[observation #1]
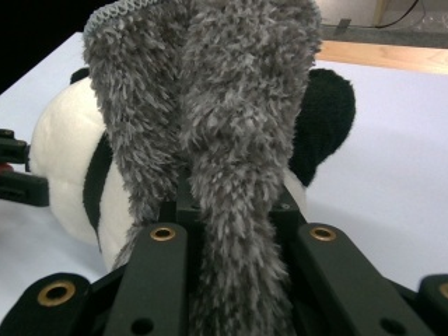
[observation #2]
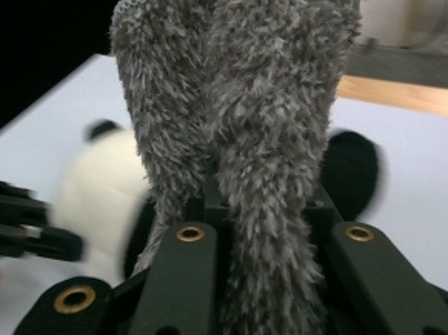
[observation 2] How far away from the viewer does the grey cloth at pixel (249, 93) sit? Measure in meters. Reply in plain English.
Looks like 0.083 meters.
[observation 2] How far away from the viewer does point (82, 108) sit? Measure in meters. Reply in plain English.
I'd say 0.513 meters.
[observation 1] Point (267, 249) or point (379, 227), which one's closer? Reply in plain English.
Point (267, 249) is in front.
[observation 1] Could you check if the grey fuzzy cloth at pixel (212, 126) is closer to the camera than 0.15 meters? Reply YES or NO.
YES
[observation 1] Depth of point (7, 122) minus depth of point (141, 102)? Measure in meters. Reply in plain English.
Point (7, 122) is farther by 0.331 meters.
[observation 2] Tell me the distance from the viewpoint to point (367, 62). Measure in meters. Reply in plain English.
1.463 meters or so.
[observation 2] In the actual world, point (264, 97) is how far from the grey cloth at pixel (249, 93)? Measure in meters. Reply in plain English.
Best guess: 0.004 meters.
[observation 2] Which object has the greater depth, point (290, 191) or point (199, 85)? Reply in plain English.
That would be point (199, 85).
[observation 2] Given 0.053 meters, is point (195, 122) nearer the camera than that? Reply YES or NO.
NO
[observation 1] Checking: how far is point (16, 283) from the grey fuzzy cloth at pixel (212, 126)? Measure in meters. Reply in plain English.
Best guess: 0.288 meters.
